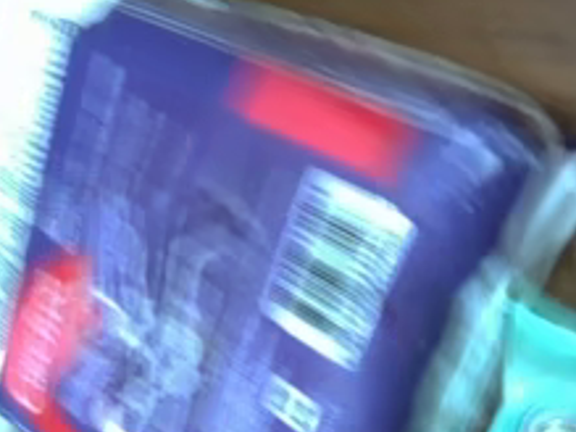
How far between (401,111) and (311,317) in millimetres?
43

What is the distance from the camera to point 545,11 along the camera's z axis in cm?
20.6

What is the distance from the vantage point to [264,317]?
0.18m

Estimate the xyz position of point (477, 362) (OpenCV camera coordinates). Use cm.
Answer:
(3.9, 3.1, 18.2)

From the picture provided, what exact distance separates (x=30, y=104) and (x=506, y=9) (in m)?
0.13

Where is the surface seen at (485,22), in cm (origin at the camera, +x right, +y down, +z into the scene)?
(4.5, -4.5, 21.4)

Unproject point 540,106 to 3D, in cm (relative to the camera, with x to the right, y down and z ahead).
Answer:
(5.7, -2.4, 20.7)

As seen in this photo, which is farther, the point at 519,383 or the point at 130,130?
the point at 130,130

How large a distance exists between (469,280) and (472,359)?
0.81 inches

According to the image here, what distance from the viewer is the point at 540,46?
20.6 centimetres

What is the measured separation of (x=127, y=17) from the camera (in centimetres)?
20.8

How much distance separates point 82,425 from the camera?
216mm

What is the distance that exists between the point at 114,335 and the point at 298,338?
5.5cm

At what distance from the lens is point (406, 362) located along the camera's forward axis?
0.561 ft

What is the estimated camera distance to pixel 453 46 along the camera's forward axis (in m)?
0.22

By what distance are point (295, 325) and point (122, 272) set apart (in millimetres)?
51

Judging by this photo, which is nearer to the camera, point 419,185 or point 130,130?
point 419,185

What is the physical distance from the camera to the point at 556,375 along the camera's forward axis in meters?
0.17

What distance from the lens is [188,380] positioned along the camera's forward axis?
0.19 m

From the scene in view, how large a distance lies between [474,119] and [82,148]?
0.10 m

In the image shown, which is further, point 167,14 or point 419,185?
point 167,14
